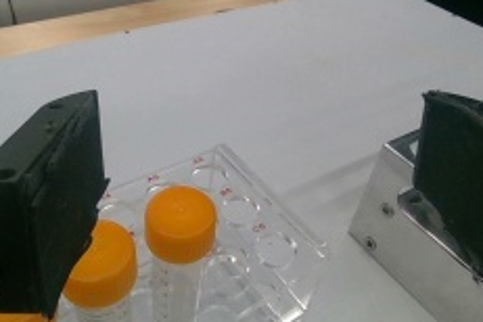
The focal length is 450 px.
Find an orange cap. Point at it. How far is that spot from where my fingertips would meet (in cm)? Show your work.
Where the fingertips would meet: pixel (254, 139), depth: about 11.2 cm
Orange cap: pixel (180, 212), depth: about 13.0 cm
Ahead = object depth - fingertip depth = 13.0 - 11.2 = 1.8 cm
Right of the fingertips: about -1.9 cm
Down from the fingertips: about 2.2 cm
Distance = sqrt(ahead^2 + right^2 + down^2) = sqrt(1.8^2 + (-1.9)^2 + 2.2^2) = 3.4 cm
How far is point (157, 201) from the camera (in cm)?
13.2
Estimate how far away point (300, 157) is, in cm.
33.5
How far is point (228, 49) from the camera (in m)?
0.46
